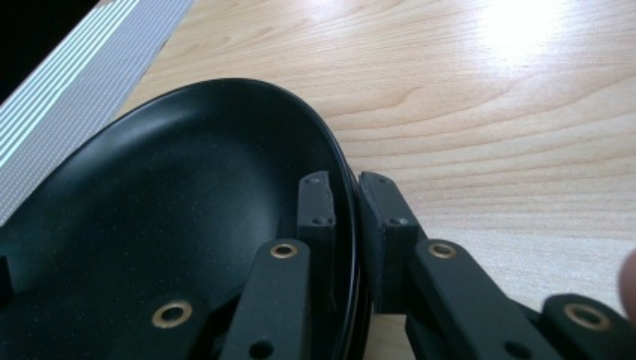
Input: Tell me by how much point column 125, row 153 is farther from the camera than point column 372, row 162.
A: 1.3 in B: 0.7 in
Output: A
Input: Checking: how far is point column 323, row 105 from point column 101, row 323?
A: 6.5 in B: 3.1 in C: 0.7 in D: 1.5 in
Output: A
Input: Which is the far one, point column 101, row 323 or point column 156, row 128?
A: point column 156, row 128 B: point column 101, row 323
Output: A
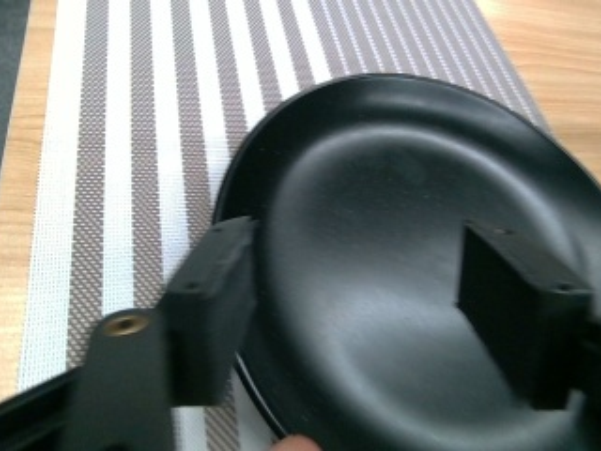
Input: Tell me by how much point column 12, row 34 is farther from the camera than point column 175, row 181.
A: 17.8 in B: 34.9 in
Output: B
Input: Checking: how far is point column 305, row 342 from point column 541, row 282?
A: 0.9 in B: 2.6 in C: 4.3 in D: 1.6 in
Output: C
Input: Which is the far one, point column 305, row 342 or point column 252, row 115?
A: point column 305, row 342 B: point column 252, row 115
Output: B
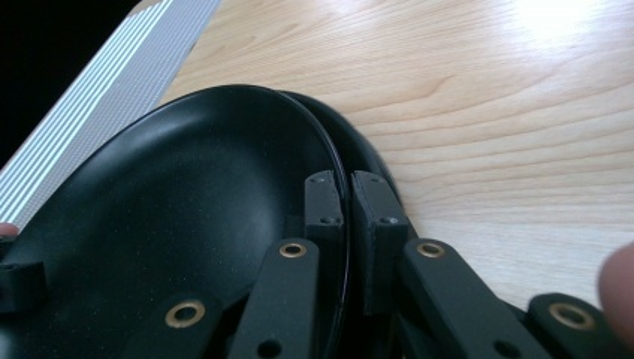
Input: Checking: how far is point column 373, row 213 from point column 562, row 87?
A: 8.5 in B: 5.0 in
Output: B
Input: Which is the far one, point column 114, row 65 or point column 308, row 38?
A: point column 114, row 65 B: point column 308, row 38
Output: A
